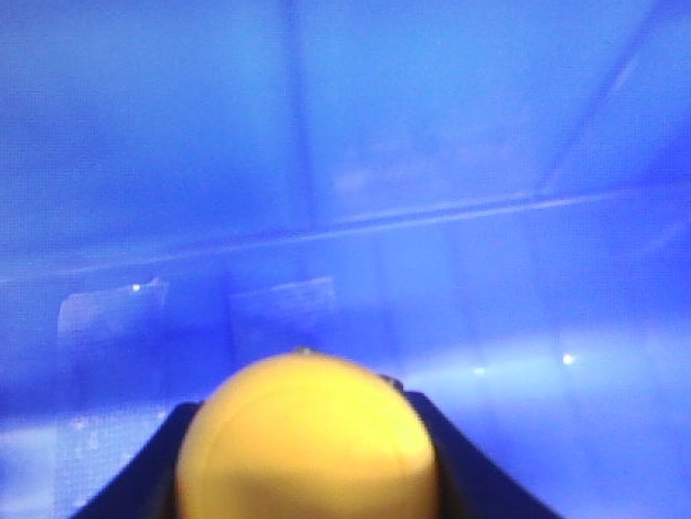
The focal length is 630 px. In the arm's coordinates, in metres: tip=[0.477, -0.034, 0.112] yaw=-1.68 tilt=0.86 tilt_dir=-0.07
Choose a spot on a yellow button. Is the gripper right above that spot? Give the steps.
Yellow button: pixel (309, 476)
Spot straight below the gripper: (305, 449)
Error right in the image ≈ 0.001 m
Error up in the image ≈ -0.010 m
Image right, in the arm's axes = (cos(yaw), sin(yaw)) = (cos(-1.68), sin(-1.68)) = (-0.109, -0.994)
Image up, in the arm's axes = (-sin(yaw), cos(yaw)) = (0.994, -0.109)
Move = error right × image right + error up × image up = 0.001 × (-0.109, -0.994) + (-0.010) × (0.994, -0.109) = (-0.010, 0.000) m
Target = tip + move = (0.477, -0.034) + (-0.010, 0.000) = (0.467, -0.034) m
Distance to move = √((-0.010)² + 0.000²) = 0.010 m
Lined up (within 0.02 m)? 0.010 < 0.02, so yes
